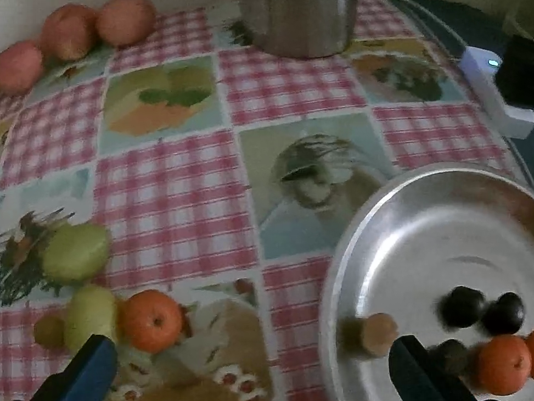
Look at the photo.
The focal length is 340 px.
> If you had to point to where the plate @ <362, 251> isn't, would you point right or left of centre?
Left.
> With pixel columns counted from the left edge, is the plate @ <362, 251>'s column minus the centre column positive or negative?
Positive.
